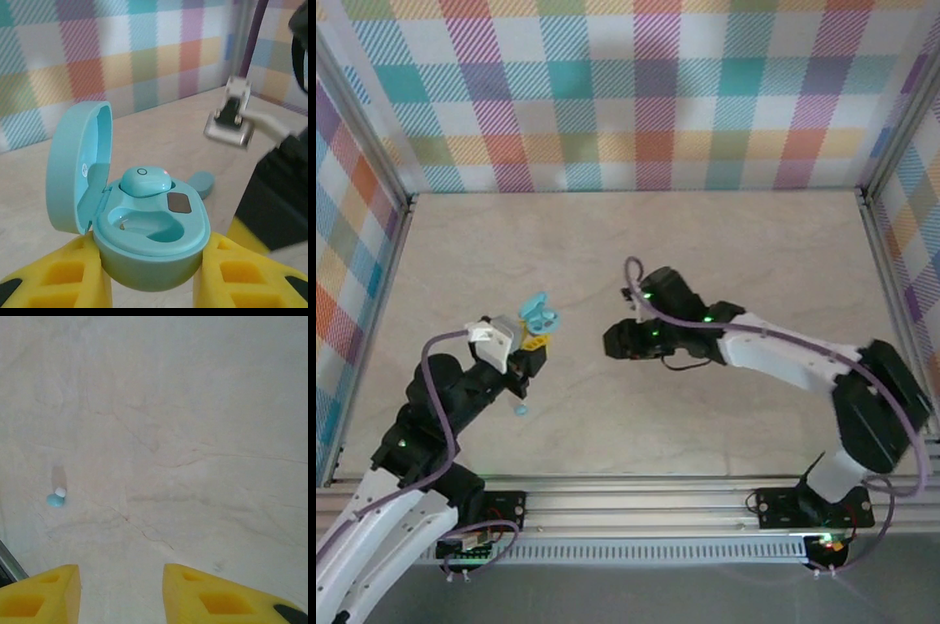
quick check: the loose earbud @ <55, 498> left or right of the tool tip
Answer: left
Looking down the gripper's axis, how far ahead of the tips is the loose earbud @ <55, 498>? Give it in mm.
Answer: ~192 mm
